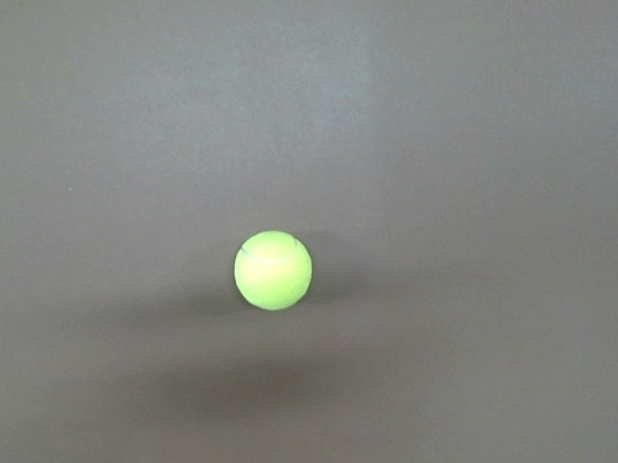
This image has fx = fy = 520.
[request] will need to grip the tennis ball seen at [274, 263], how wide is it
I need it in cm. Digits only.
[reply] 6.3
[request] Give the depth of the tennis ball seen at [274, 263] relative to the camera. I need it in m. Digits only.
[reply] 0.432
